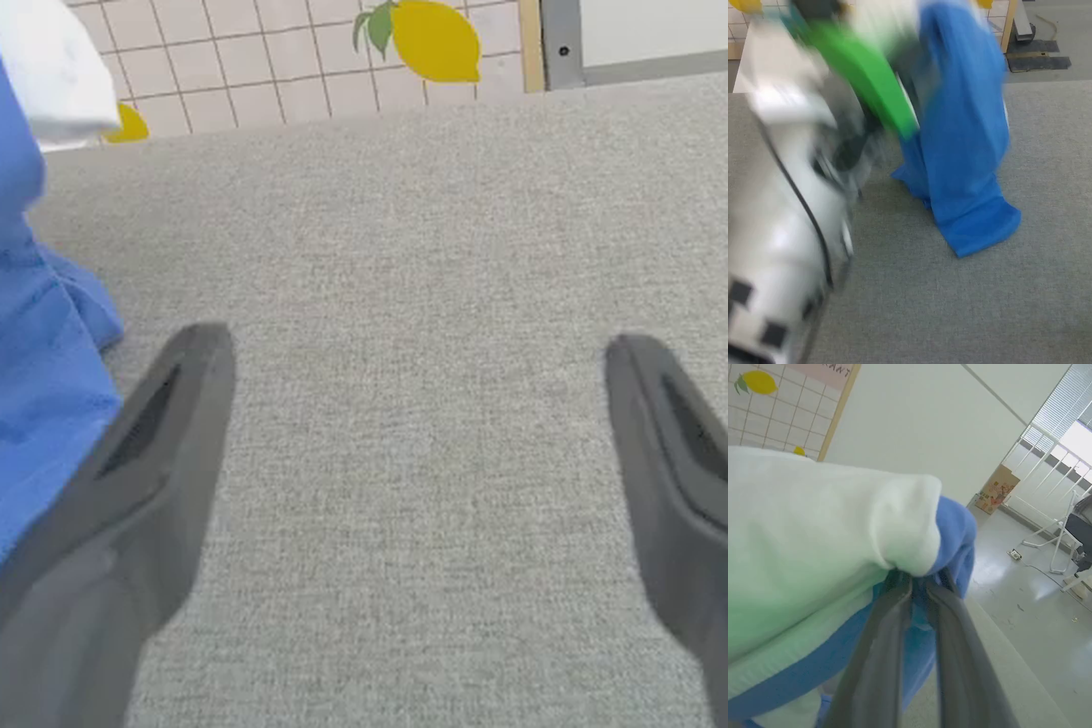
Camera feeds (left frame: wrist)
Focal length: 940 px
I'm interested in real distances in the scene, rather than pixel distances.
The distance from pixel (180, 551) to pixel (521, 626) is 0.113 meters.
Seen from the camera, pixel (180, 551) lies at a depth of 0.089 meters.
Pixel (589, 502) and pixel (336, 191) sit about 0.172 meters from each other.
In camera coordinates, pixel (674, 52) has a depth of 1.053 meters.
